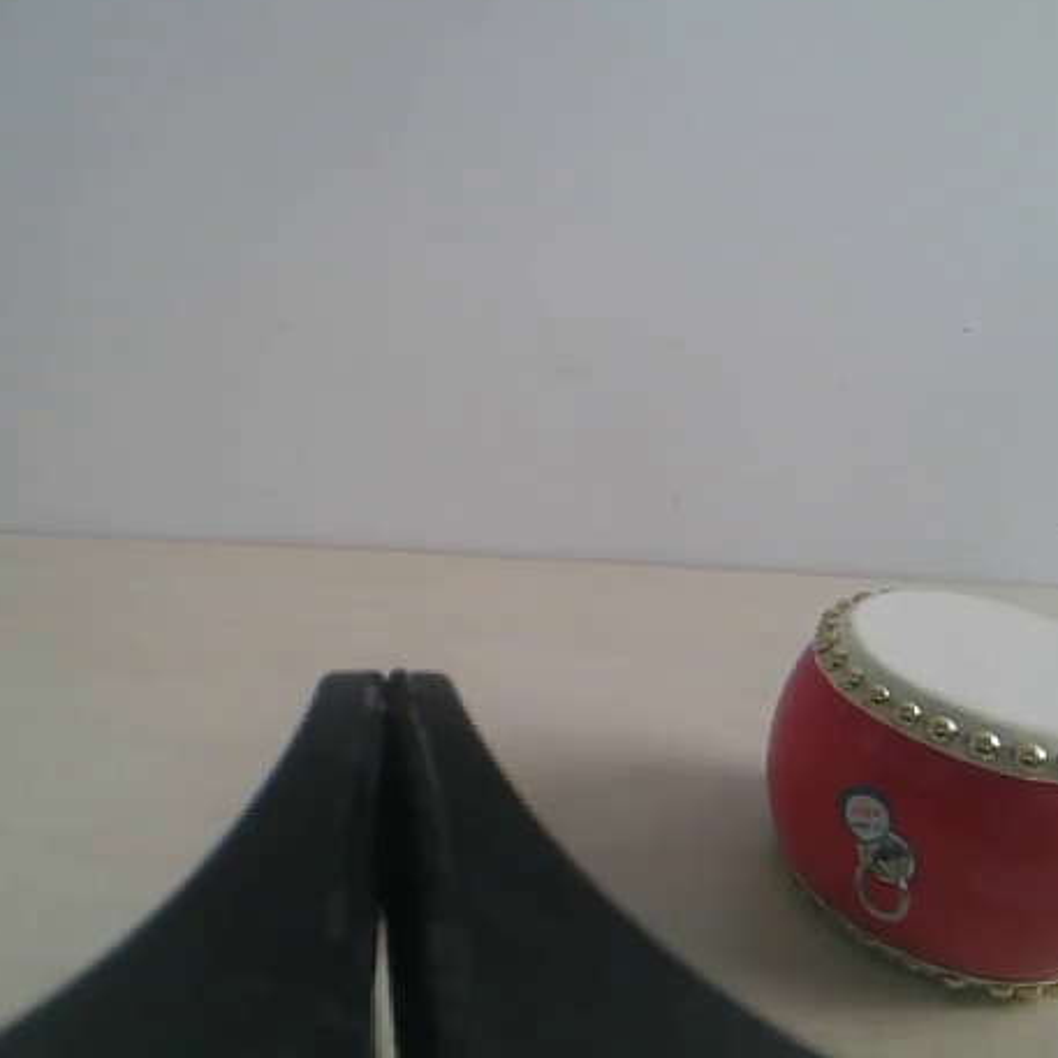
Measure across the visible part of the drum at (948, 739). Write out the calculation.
True span ≈ 14.4 cm
Edges: (948, 593), (948, 982)
Span in the image = 982 - 593 = 389 px
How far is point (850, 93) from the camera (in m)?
0.62
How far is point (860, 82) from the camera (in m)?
0.62
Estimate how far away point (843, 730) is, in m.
0.41
